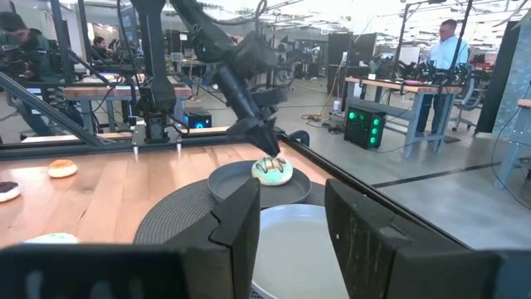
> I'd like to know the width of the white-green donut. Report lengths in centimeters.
The real-world width of the white-green donut is close to 8.2 cm.
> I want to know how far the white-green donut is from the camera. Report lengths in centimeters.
The z-distance from the camera to the white-green donut is 52.4 cm.
